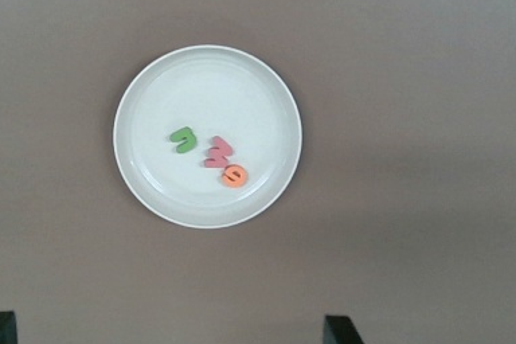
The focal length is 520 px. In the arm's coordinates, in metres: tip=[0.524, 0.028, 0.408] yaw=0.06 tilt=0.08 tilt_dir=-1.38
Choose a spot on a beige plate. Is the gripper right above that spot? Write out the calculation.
Beige plate: at (165, 97)
Spot straight below the gripper: (191, 120)
Gap right in the image ≈ -0.027 m
Gap up in the image ≈ 0.026 m
Image right, in the arm's axes = (cos(yaw), sin(yaw)) = (cos(0.06), sin(0.06)) = (0.998, 0.060)
Image up, in the arm's axes = (-sin(yaw), cos(yaw)) = (-0.060, 0.998)
Move = gap right × image right + gap up × image up = -0.027 × (0.998, 0.060) + 0.026 × (-0.060, 0.998) = (-0.029, 0.024) m
Goal = tip + move = (0.524, 0.028) + (-0.029, 0.024) = (0.495, 0.052) m
Length of the move = √((-0.029)² + 0.024²) = 0.038 m
Lined up (within 0.02 m)? 0.038 ≥ 0.02, so no
